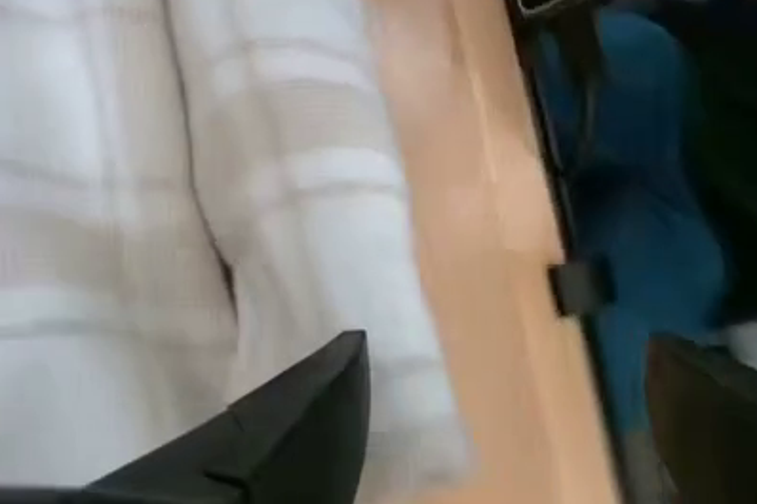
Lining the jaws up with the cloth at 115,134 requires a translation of 3.9 inches to the left and 1.3 inches up.
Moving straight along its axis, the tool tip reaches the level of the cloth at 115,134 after 2.5 inches.
